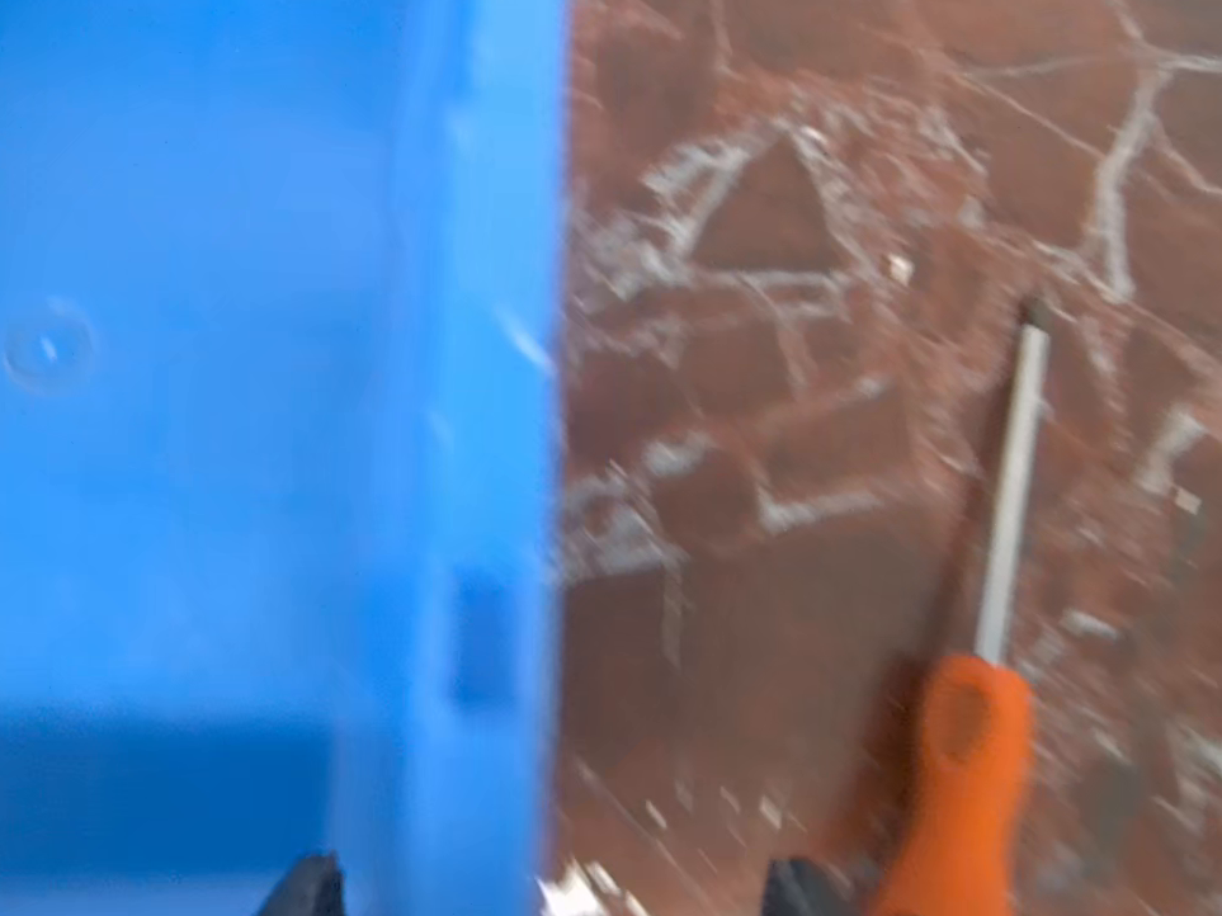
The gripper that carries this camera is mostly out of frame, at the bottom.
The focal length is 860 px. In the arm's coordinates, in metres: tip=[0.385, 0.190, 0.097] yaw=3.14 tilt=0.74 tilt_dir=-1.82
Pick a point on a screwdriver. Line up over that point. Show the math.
Screwdriver: pixel (959, 799)
Going straight down, the gripper lands at: (448, 776)
Gap right in the image ≈ 0.108 m
Gap up in the image ≈ -0.008 m
Image right, in the arm's axes = (cos(yaw), sin(yaw)) = (cos(3.14), sin(3.14)) = (-1.000, 0.002)
Image up, in the arm's axes = (-sin(yaw), cos(yaw)) = (-0.002, -1.000)
Move = gap right × image right + gap up × image up = 0.108 × (-1.000, 0.002) + (-0.008) × (-0.002, -1.000) = (-0.108, 0.008) m
New position = tip + move = (0.385, 0.190) + (-0.108, 0.008) = (0.277, 0.198) m
Distance to move = √((-0.108)² + 0.008²) = 0.108 m
Lined up already (within 0.02 m)? 0.108 ≥ 0.02, so no
